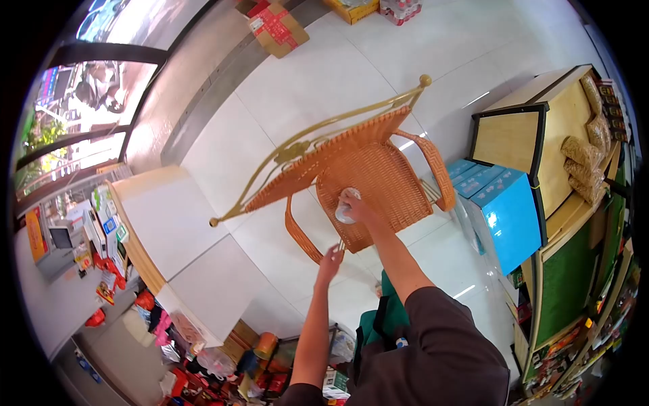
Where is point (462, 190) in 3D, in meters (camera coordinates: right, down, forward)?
(0.564, -0.098, 0.764)

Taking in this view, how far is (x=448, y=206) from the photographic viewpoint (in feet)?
2.012

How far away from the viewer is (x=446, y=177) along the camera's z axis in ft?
1.805

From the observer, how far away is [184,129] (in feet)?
4.638

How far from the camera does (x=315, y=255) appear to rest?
0.726 meters

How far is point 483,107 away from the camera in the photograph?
89.9cm

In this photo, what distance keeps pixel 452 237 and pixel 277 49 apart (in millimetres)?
1743

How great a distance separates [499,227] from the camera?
55.2cm

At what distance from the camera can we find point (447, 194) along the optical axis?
22.94 inches

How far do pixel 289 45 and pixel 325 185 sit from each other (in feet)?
3.141

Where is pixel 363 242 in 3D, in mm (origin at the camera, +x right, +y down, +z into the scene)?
(148, 133, 936)

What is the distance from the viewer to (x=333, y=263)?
631 mm

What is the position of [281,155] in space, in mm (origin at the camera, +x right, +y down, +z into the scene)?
(-71, -82, 282)

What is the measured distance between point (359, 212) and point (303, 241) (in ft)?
0.703

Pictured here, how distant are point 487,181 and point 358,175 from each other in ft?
1.758

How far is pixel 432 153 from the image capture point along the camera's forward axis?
529mm
